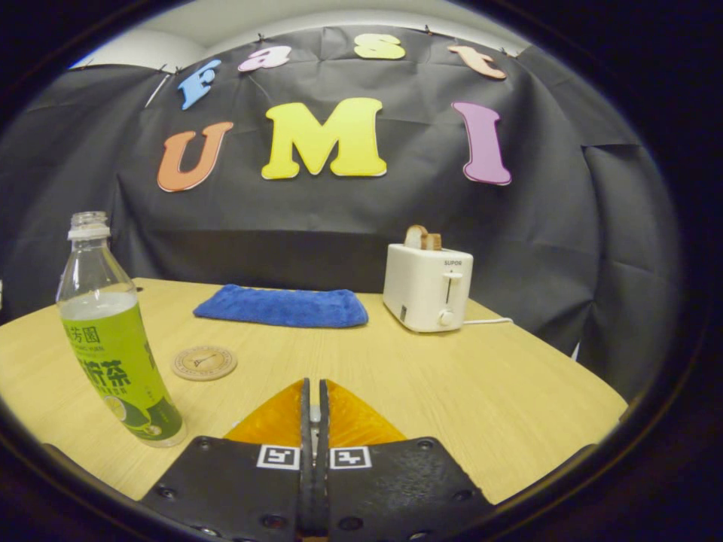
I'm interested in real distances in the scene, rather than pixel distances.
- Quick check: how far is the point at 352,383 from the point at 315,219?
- 0.500 meters.
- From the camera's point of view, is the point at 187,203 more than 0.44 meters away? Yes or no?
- Yes.
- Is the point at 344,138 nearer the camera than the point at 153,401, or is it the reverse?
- The point at 153,401.
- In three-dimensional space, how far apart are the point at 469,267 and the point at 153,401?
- 0.488 meters.
